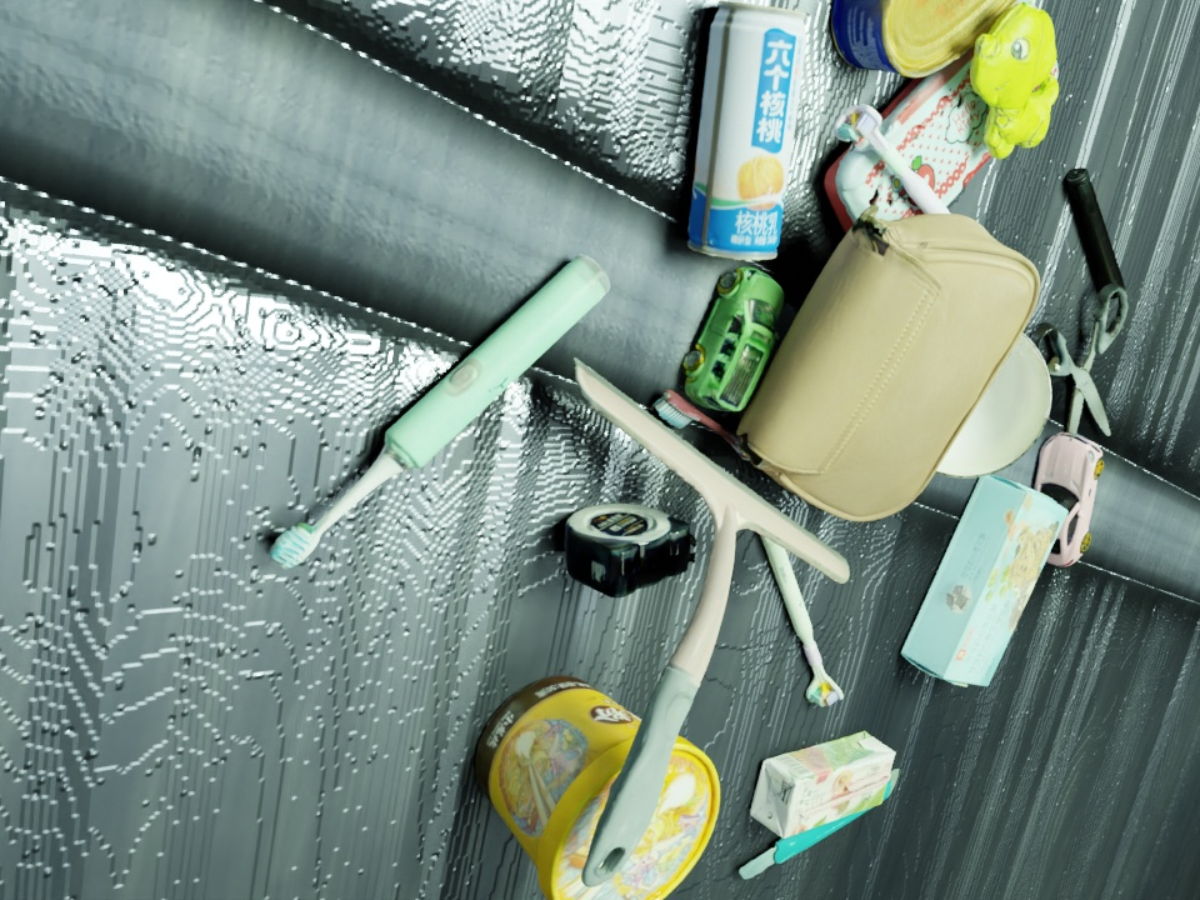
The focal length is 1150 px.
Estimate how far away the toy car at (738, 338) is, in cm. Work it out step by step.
Opposite edges: (764, 270), (704, 408)
Actual size across the line of sight ≈ 9.3 cm
Size in pixels = √((764 − 704)² + (408 − 270)²) = 150 px
Distance from the camera = focal length × actual size ÷ size in pixels = 1150 × 9.3 ÷ 150 = 71.3 cm
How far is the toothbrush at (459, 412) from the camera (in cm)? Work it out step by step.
Opposite edges: (279, 564), (600, 268)
Actual size across the line of sight ≈ 22.7 cm
Size in pixels = √((600 − 279)² + (564 − 268)²) = 437 px
Distance from the camera = focal length × actual size ÷ size in pixels = 1150 × 22.7 ÷ 437 = 59.7 cm
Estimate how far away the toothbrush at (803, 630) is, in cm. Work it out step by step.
Opposite edges: (762, 536), (828, 707)
Actual size across the line of sight ≈ 13.5 cm
Size in pixels = √((828 − 762)² + (707 − 536)²) = 183 px
Distance from the camera = focal length × actual size ÷ size in pixels = 1150 × 13.5 ÷ 183 = 84.8 cm
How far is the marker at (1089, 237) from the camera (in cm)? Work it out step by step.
Opposite edges: (1073, 168), (1109, 287)
Actual size across the line of sight ≈ 10.0 cm
Size in pixels = √((1109 − 1073)² + (287 − 168)²) = 124 px
Distance from the camera = focal length × actual size ÷ size in pixels = 1150 × 10.0 ÷ 124 = 92.7 cm
